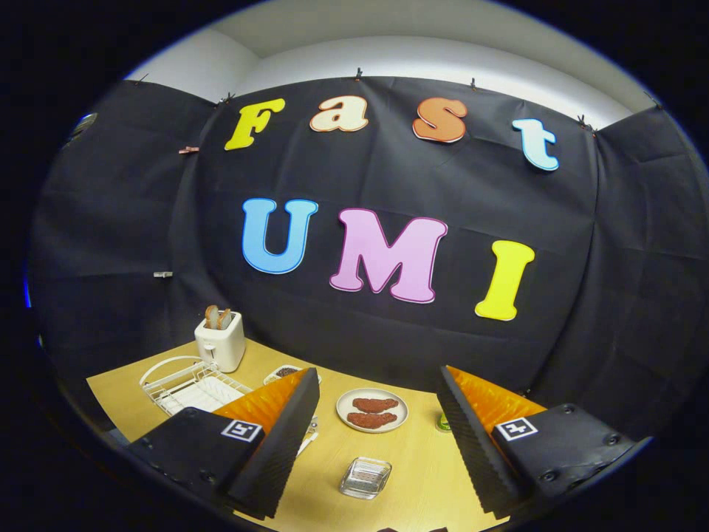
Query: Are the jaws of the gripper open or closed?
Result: The jaws of the gripper are open.
Query: Quick one: depth of the point at <586, 224>? Reply in plain English.
Result: Roughly 56.8 cm from the viewpoint.
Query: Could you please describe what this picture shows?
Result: A fisheye view from a gripper shows a wooden table holding several kitchen items in front of a dark cloth backdrop decorated with large colourful letters.
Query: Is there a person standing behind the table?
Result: No, there is not.
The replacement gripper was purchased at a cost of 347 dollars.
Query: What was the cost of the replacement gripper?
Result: 347 dollars
